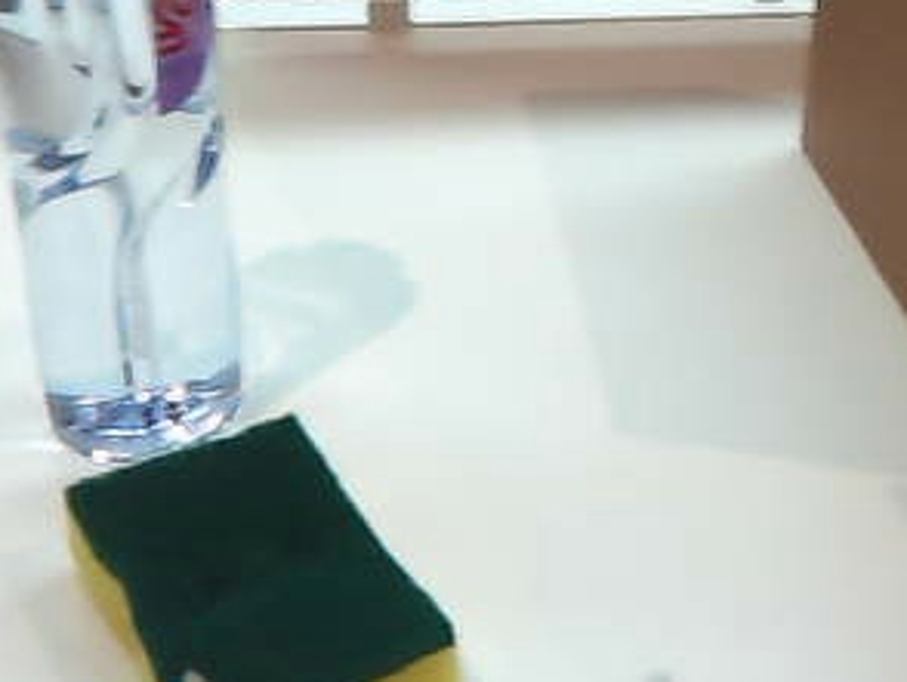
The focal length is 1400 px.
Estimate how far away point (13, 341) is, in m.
0.495
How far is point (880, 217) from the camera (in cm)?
55.3
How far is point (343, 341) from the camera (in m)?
0.504
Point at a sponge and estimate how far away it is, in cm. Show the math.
Position in the image: (232, 560)
Edge pixels: (143, 667), (377, 542)
Size in the image = sqrt((377 - 143)**2 + (667 - 542)**2) = 265 px
Actual size ~ 6.6 cm
Distance = focal length * actual size / size in the image = 1400 * 6.6 / 265 = 34.9 cm
